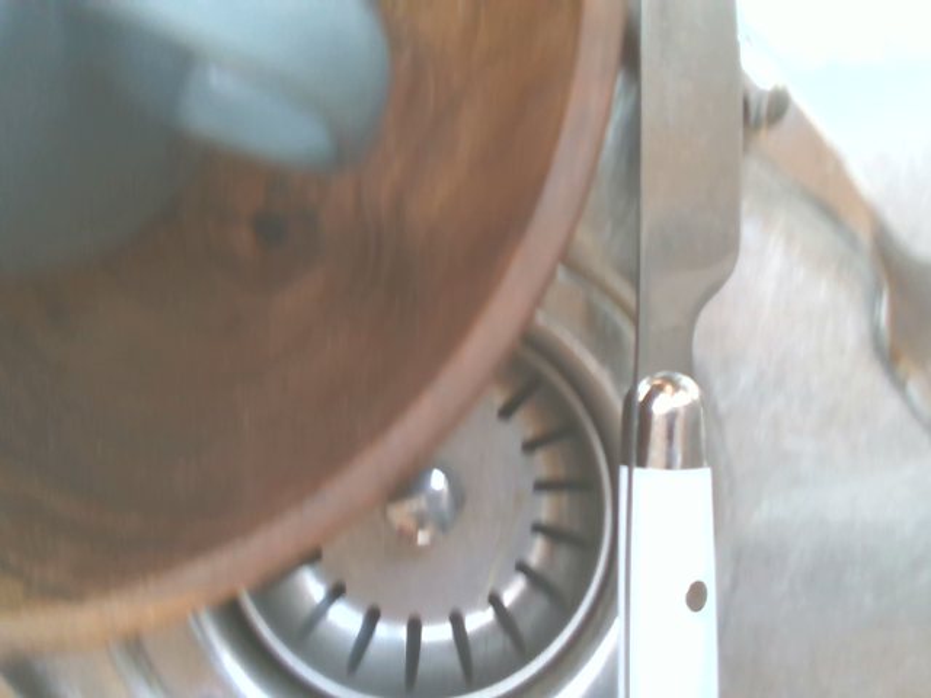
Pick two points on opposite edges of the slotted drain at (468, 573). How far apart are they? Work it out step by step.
Physical size ≈ 4.5 cm
Opposite edges: (401, 497), (548, 662)
Apparent size = sqrt((548 - 401)^2 + (662 - 497)^2) = 221 px
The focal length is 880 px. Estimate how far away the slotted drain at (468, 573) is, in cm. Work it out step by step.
Depth = focal length * physical size / apparent size = 880 * 4.5 / 221 = 17.9 cm
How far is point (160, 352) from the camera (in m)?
0.155
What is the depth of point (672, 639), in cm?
13.9
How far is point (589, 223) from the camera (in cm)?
16.9
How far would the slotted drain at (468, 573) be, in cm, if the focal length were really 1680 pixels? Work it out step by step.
Depth = focal length * physical size / apparent size = 1680 * 4.5 / 221 = 34.2 cm
